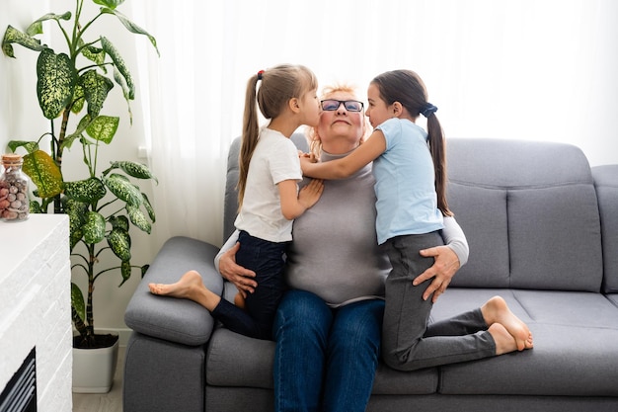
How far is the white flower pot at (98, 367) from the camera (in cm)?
288.5
